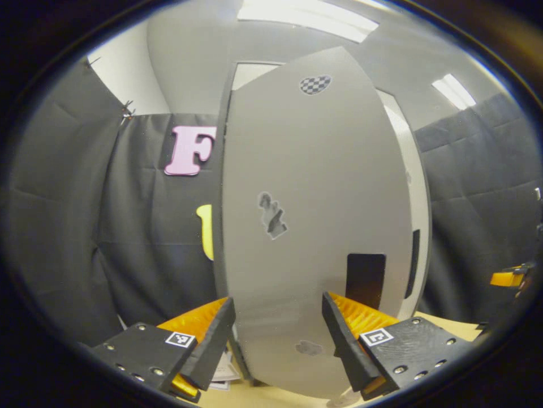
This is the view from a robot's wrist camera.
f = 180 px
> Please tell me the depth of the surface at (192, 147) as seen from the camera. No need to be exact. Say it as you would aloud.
eighty-nine centimetres
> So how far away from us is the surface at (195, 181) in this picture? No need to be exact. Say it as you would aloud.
eighty-eight centimetres
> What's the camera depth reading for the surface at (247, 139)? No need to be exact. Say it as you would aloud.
twenty-eight centimetres
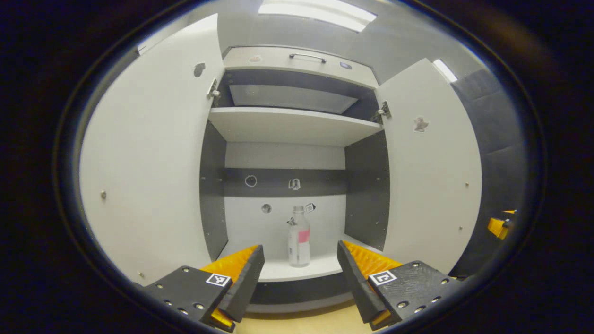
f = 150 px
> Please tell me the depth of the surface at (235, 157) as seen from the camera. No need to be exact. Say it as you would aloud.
fifty-seven centimetres
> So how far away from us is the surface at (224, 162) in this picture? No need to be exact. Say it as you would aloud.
fifty-six centimetres
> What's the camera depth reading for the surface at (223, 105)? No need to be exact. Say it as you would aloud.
forty-two centimetres
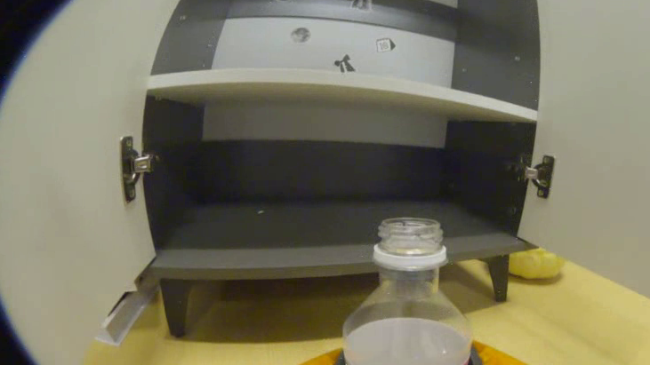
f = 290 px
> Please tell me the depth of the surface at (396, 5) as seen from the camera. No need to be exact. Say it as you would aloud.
fifty-three centimetres
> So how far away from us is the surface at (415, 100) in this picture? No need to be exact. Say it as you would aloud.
thirty-five centimetres
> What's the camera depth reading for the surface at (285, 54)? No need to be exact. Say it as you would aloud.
fifty-four centimetres
